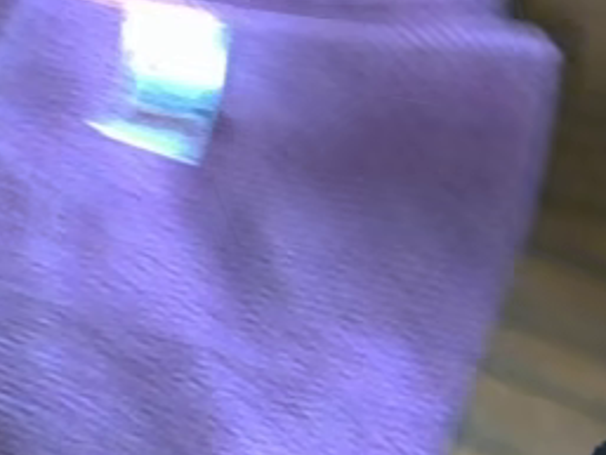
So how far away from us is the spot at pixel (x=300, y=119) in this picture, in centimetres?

Roughly 17.0 cm.

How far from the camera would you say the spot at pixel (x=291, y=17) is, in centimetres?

The depth is 17.2 cm.

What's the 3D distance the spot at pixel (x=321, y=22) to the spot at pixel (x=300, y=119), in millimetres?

approx 22 mm

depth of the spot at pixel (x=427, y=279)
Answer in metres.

Depth: 0.165 m.

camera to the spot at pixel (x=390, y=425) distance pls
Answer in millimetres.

It's roughly 163 mm from the lens.

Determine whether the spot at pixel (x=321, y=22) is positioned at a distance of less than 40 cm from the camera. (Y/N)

Y

